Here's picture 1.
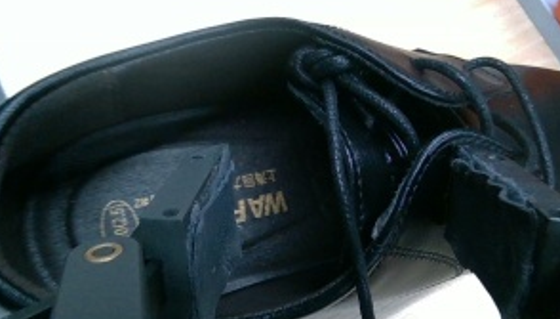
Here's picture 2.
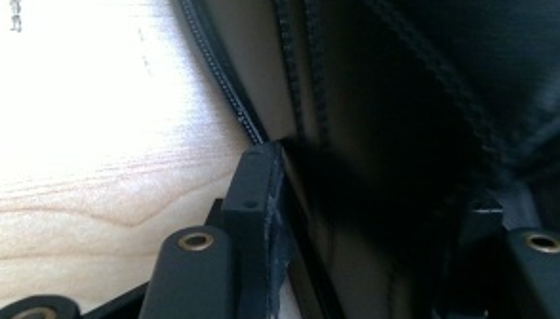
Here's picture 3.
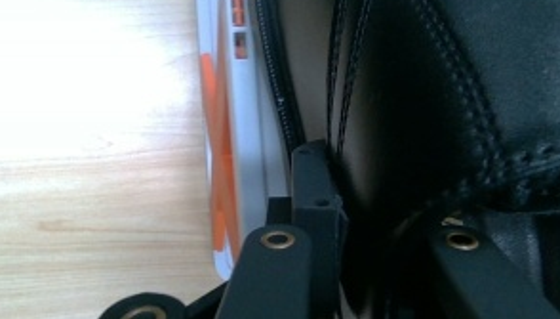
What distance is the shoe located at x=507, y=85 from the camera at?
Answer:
In this image, the depth of the shoe located at x=507, y=85 is roughly 6.8 centimeters.
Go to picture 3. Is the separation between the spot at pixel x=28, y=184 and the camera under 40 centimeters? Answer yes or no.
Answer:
yes
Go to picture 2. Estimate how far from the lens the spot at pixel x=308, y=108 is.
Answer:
The spot at pixel x=308, y=108 appears at a camera distance of 9.3 centimeters.
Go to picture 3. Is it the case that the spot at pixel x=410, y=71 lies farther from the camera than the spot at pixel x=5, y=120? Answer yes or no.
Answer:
no
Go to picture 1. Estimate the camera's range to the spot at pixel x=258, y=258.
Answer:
The picture puts the spot at pixel x=258, y=258 at a depth of 15.0 centimeters.
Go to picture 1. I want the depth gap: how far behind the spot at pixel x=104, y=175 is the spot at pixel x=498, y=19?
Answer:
Taking the spot at pixel x=104, y=175 as the reference, the spot at pixel x=498, y=19 is farther away by 9.6 centimeters.
